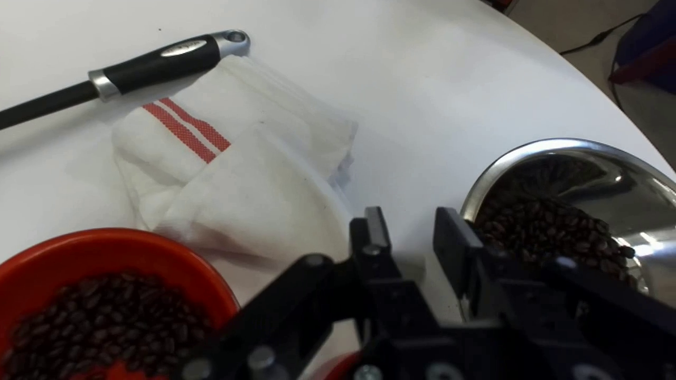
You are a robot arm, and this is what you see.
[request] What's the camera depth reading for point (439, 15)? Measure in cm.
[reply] 40.3 cm
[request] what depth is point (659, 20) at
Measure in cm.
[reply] 144.3 cm
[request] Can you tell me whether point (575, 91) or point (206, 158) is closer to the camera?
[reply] Point (206, 158)
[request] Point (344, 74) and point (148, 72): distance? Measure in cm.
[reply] 16.4 cm
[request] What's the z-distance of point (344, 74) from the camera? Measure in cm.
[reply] 36.0 cm
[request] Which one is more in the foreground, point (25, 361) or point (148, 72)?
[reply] Point (25, 361)
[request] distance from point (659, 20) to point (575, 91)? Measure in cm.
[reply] 151.6 cm
